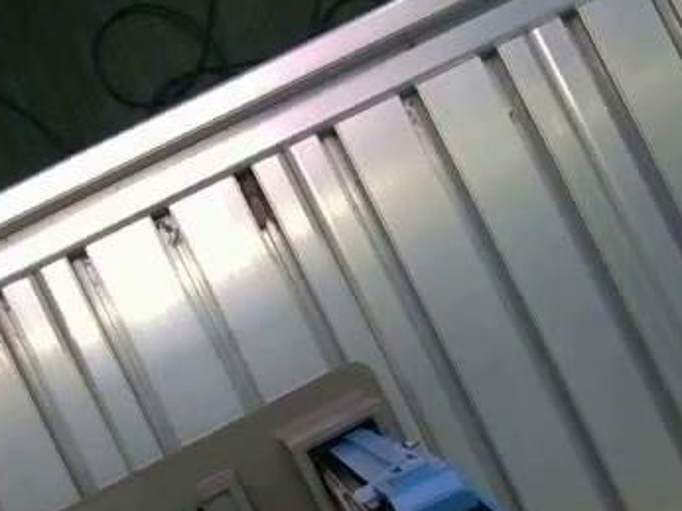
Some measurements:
depth to pixel column 99, row 227: 12.9 inches
depth to pixel column 320, row 52: 13.9 inches
depth to pixel column 164, row 145: 13.3 inches
depth to pixel column 296, row 464: 11.5 inches
depth to pixel column 363, row 233: 13.6 inches
depth to pixel column 493, row 328: 13.8 inches
